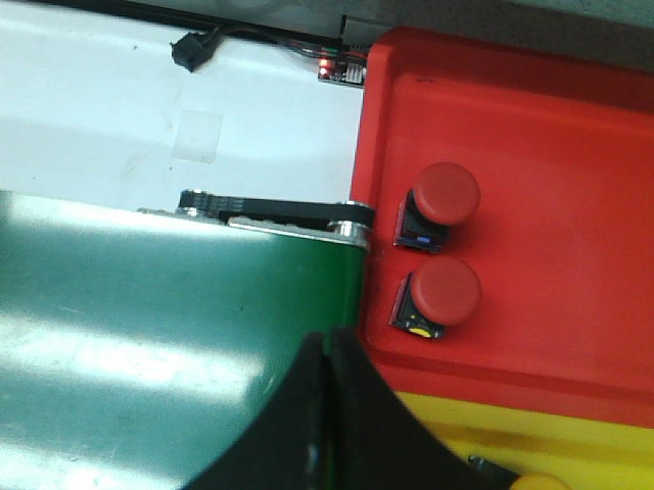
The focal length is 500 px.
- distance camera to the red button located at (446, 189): 28.7 centimetres
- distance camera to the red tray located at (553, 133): 38.8 centimetres
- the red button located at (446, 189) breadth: 3.7 centimetres
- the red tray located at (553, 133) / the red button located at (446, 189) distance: 15.6 centimetres
